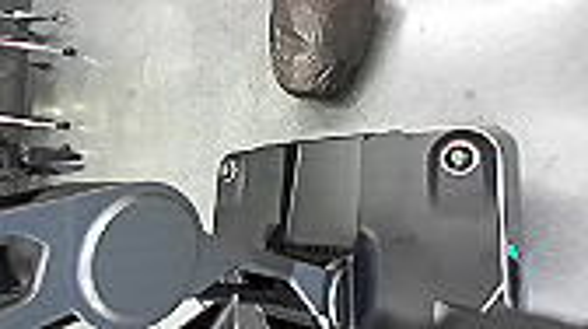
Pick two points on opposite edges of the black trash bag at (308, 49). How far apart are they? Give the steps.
Actual span ≈ 24.9 cm
Opposite edges: (271, 49), (365, 49)
Span in pixels = 365 - 271 = 94 px
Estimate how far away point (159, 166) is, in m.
1.49
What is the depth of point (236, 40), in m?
1.23
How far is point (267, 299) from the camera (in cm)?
51.4
